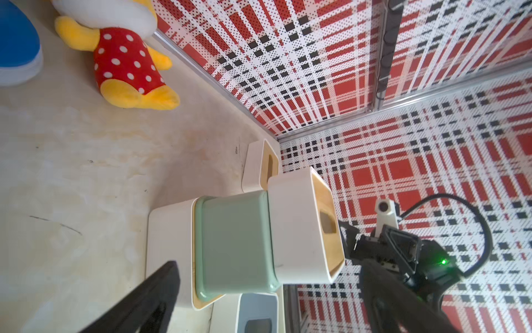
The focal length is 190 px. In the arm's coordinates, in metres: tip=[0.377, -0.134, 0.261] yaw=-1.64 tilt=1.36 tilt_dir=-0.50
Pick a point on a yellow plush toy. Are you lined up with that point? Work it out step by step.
Yellow plush toy: pixel (104, 27)
Going straight down, the gripper lands at: (46, 290)
Gap right in the picture ≈ -0.105 m (as if seen from straight overhead; perspective puts the point's pixel right of the landing spot)
Gap up in the picture ≈ 0.262 m
Picture right, in the arm's axes = (cos(yaw), sin(yaw)) = (cos(-1.64), sin(-1.64)) = (-0.069, -0.998)
Picture up, in the arm's axes = (-sin(yaw), cos(yaw)) = (0.998, -0.069)
Move = gap right × picture right + gap up × picture up = -0.105 × (-0.069, -0.998) + 0.262 × (0.998, -0.069) = (0.269, 0.087) m
New position = tip + move = (0.377, -0.134) + (0.269, 0.087) = (0.646, -0.047) m
Length of the move = √(0.269² + 0.087²) = 0.283 m
Lined up (within 0.02 m)? 0.283 ≥ 0.02, so no
